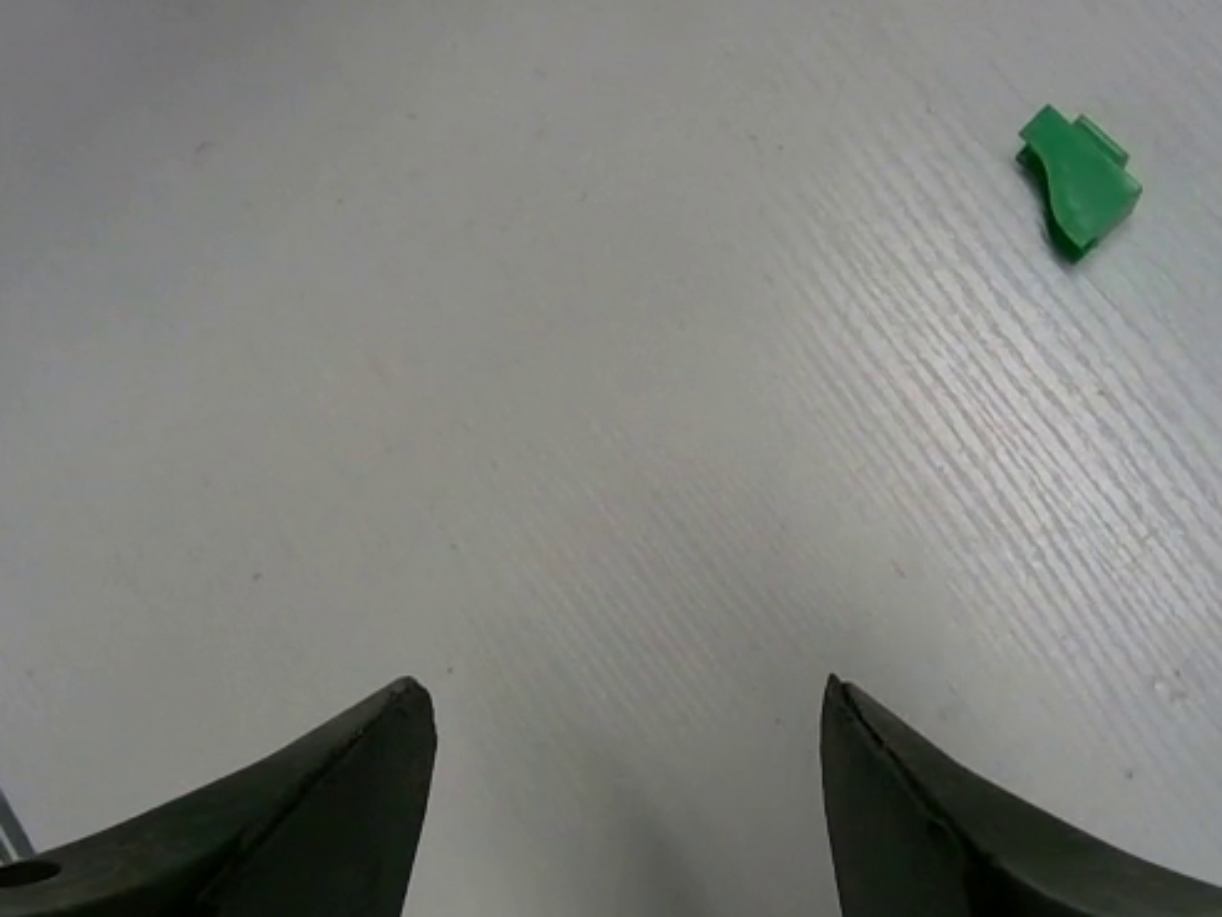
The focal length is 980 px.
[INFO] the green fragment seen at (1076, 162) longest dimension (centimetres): 3.4
